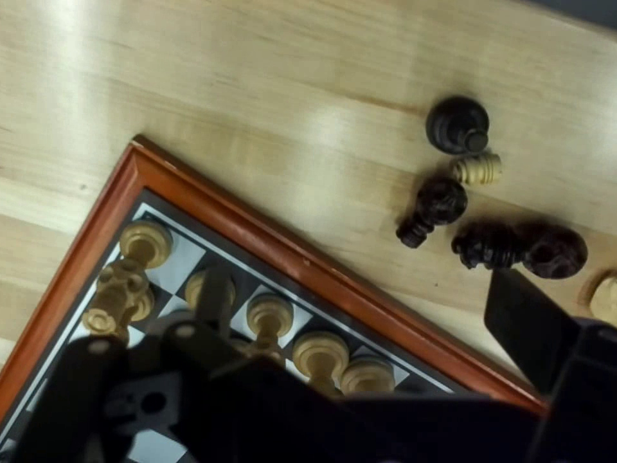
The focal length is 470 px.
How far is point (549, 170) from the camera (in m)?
0.268
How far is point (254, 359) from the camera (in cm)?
9.7
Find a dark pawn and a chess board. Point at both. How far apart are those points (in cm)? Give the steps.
Dark pawn: pixel (459, 126), depth ≈ 24.5 cm
Chess board: pixel (139, 161), depth ≈ 26.7 cm
Gap in the image plane ≈ 17.3 cm
Depth gap = 26.7 - 24.5 = 2.2 cm
Distance = √(gap in the image plane² + depth gap²) = √(17.3² + 2.2²) = 17.4 cm
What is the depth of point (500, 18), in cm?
23.6
